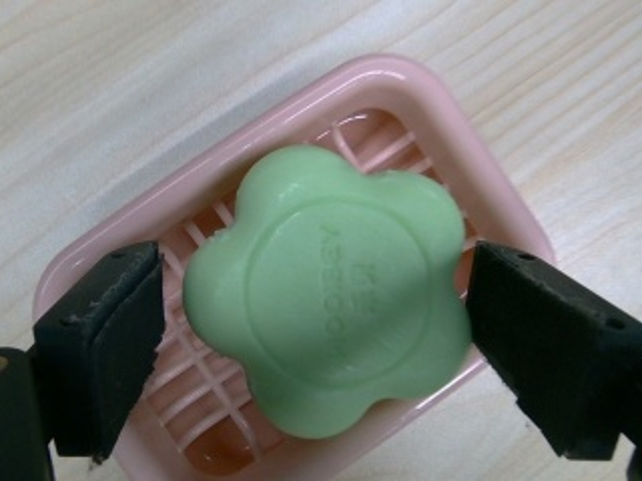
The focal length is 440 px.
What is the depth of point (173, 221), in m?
0.12
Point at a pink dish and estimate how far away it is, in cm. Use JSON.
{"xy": [378, 113], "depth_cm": 12.5}
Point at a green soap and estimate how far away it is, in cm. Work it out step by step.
Location: (322, 299)
Endpoints: (243, 363), (446, 193)
Size in the image = √((446 - 243)² + (363 - 193)²) = 265 px
Actual size ≈ 5.2 cm
Depth = focal length · actual size / size in the image = 440 · 5.2 / 265 = 8.6 cm
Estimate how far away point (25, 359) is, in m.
0.06
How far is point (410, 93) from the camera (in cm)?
11.4
